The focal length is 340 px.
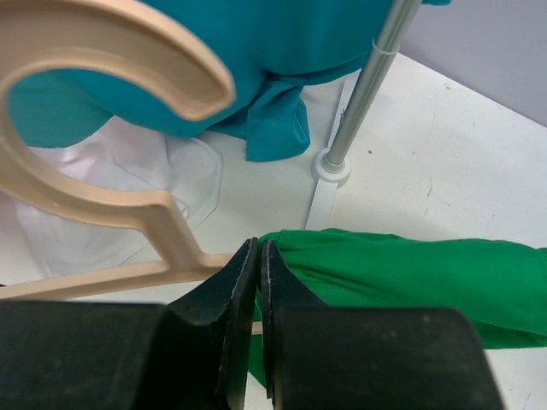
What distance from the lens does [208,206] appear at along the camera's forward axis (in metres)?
0.49

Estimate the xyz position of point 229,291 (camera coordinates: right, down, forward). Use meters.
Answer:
(-0.012, 0.021, 0.088)

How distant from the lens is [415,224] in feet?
1.66

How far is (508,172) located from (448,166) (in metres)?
0.10

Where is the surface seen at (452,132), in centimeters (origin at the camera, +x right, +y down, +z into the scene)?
(30.3, -13.1, 56.2)

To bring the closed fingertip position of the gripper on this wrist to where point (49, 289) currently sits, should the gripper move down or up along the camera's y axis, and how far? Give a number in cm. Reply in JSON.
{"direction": "down", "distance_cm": 2.1}

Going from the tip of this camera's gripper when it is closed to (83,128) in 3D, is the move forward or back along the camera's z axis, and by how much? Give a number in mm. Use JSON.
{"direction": "forward", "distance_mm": 150}

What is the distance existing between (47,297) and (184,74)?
0.14 metres

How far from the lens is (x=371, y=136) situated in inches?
21.59

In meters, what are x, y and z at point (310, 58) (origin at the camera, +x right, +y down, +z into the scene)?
(0.044, -0.182, 0.400)

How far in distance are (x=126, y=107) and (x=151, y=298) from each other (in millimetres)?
261

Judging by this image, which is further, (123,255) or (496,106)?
(496,106)

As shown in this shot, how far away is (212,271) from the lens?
5.81 inches

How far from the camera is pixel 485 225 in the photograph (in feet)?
1.68

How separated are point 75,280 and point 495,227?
1.852 feet

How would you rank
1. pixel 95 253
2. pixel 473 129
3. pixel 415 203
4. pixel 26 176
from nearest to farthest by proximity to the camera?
pixel 26 176, pixel 95 253, pixel 415 203, pixel 473 129

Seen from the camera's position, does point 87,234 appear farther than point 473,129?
No

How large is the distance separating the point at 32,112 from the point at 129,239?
232mm

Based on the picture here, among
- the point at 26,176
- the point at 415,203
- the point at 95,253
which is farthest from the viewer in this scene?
the point at 415,203

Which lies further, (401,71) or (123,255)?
(401,71)

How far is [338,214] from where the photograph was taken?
19.75 inches

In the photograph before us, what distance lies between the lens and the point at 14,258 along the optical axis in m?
0.45

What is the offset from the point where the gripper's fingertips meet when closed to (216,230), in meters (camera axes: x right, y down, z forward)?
(-0.076, 0.012, 0.332)

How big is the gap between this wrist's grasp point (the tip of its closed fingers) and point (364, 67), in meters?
0.23

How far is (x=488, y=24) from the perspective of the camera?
0.50 m

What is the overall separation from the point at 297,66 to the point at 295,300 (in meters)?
0.41

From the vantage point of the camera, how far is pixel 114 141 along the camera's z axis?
0.49m
